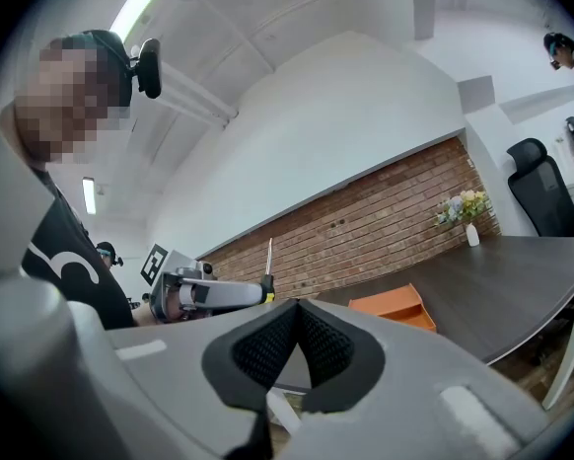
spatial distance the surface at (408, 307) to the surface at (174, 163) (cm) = 316
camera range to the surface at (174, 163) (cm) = 210
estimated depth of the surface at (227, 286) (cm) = 16
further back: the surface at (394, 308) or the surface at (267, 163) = surface at (267, 163)
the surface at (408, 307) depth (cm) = 31
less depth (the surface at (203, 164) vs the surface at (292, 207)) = surface at (292, 207)
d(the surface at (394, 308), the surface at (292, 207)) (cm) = 85
